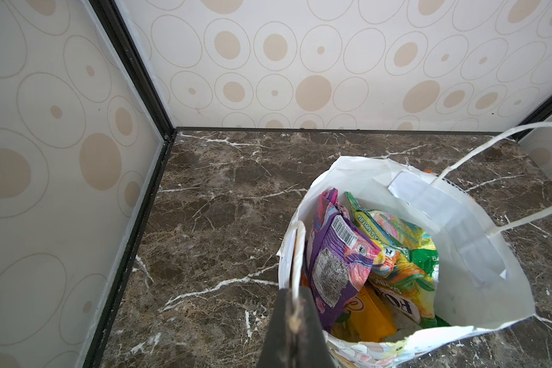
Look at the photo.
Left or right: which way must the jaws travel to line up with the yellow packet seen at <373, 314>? right
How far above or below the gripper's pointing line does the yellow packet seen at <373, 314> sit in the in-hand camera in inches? down: 6.4 in
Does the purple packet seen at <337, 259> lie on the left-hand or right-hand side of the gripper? right
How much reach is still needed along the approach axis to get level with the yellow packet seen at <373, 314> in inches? 3.8 in
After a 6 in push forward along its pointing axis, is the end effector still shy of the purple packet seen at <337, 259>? no
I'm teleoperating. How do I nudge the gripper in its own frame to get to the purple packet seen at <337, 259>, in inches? right: 2.0 in; down: 3.6 in; forward: 4.4 in
